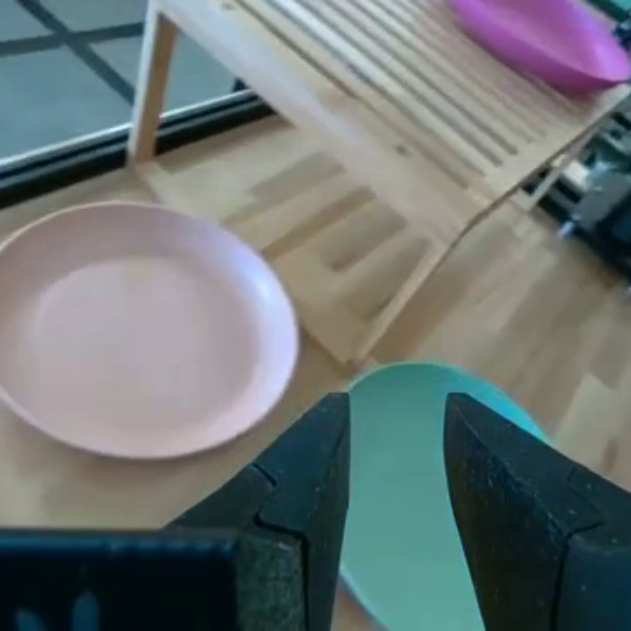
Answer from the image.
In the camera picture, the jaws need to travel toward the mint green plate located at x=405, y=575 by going down.
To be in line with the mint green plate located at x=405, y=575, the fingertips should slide 0.9 inches to the right.
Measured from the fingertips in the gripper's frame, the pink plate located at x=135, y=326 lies 6.1 inches to the left, 3.1 inches down and 10.2 inches forward.
